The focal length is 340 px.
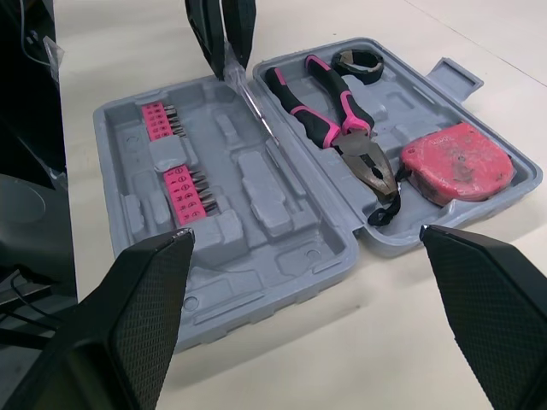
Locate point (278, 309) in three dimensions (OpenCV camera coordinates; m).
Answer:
(0.000, 0.054, 0.177)

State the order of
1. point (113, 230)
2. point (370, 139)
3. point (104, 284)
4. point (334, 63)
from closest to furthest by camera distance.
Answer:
1. point (104, 284)
2. point (113, 230)
3. point (370, 139)
4. point (334, 63)

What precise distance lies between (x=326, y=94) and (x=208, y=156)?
0.12m

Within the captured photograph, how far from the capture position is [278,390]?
0.15 m

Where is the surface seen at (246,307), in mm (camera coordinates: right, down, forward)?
(-15, 50, 166)

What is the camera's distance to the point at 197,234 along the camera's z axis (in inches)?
7.58

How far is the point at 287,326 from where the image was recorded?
170 mm

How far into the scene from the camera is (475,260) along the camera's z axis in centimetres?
7.5

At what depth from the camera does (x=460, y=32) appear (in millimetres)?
372

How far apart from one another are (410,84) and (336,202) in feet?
0.47

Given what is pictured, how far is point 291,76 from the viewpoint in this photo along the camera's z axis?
0.30m

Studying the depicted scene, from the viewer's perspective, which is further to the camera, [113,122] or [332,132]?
[113,122]

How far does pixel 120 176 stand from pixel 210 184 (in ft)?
0.20

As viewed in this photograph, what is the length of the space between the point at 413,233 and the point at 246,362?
0.368 feet

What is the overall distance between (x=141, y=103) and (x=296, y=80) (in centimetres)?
13.2

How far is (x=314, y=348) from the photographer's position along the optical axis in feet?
0.54

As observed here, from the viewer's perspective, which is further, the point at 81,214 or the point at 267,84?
the point at 267,84

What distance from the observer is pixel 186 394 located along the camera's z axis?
0.500ft

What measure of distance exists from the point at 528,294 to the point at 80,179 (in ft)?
0.85

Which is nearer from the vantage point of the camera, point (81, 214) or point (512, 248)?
point (512, 248)

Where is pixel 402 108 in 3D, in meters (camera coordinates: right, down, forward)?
(0.099, -0.076, 0.266)

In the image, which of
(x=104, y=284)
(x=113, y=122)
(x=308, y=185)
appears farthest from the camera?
(x=113, y=122)

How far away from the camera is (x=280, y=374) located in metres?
0.16
